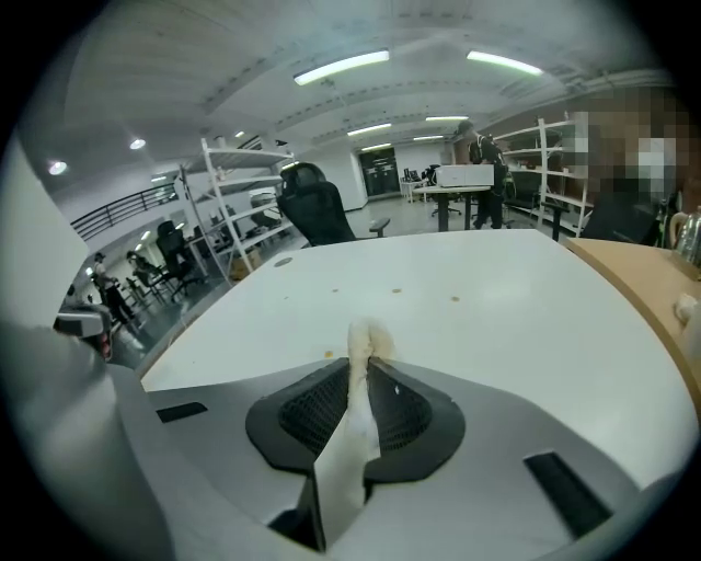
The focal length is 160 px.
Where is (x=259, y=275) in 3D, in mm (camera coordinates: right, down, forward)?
(-269, -6, 409)

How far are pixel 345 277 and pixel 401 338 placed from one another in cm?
16.0

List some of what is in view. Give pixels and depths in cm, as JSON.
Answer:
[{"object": "tissue", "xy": [365, 335], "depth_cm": 12.3}, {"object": "table", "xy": [482, 328], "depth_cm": 14.4}]

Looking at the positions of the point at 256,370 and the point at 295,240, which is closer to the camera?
the point at 256,370

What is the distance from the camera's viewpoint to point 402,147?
4.490m

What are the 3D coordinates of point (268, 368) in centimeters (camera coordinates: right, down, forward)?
(-9.9, 10.1, 15.6)

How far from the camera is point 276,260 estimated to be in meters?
0.484

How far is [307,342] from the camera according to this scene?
0.596 ft

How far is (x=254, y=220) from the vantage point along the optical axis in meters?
2.820

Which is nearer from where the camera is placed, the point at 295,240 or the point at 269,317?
the point at 269,317

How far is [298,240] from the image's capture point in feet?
10.680

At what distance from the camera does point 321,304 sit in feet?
0.792

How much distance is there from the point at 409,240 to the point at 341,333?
0.954 ft

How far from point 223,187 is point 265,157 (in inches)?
44.31

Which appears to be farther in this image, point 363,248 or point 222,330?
point 363,248

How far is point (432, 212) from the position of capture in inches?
147.12

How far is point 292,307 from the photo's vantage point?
0.249m

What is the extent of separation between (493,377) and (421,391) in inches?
3.95
